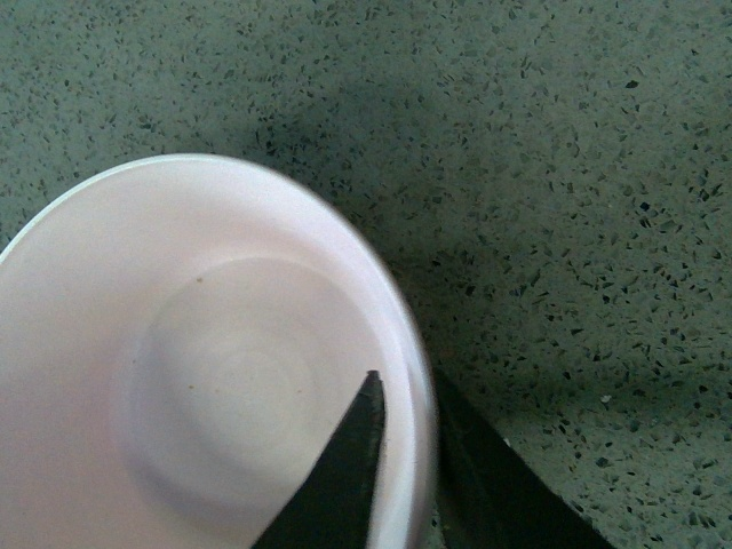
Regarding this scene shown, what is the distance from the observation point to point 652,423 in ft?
0.364

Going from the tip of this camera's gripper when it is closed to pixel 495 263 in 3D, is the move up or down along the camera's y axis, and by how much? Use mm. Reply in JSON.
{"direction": "up", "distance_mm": 27}

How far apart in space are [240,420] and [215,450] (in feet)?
0.040

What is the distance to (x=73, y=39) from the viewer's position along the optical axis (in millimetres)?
170

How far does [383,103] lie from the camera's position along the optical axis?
0.451 ft

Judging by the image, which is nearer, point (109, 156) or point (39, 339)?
point (39, 339)

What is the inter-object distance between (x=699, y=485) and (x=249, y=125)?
159 millimetres

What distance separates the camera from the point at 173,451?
13.8 centimetres

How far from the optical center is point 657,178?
4.63 inches

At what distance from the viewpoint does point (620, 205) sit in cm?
11.9

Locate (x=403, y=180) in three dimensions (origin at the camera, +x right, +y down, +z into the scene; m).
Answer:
(0.011, -0.029, 0.132)

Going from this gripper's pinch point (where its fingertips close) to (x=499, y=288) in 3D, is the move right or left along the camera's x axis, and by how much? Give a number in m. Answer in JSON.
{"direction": "right", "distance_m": 0.028}

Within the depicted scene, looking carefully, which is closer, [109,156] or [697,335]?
[697,335]

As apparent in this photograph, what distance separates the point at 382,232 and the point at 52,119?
0.437ft

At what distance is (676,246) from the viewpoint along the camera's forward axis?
11.5cm

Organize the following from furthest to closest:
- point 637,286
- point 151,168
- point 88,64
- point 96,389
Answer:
1. point 88,64
2. point 96,389
3. point 637,286
4. point 151,168

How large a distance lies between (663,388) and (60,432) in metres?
0.163

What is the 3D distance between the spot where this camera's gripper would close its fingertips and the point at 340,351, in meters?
0.033

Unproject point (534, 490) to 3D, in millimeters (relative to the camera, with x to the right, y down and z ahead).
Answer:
(24, 30, 65)

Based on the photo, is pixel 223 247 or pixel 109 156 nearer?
pixel 223 247

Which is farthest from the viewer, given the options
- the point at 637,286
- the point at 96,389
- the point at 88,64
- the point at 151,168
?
the point at 88,64

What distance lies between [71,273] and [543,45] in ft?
0.475

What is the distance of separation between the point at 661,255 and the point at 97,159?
0.178 metres

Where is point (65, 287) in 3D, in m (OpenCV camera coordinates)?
(-0.082, 0.002, 0.122)

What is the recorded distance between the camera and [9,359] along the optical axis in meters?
0.118

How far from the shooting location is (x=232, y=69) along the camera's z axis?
0.496 ft

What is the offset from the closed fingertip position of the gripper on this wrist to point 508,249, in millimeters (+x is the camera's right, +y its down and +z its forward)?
(31, -31, 23)
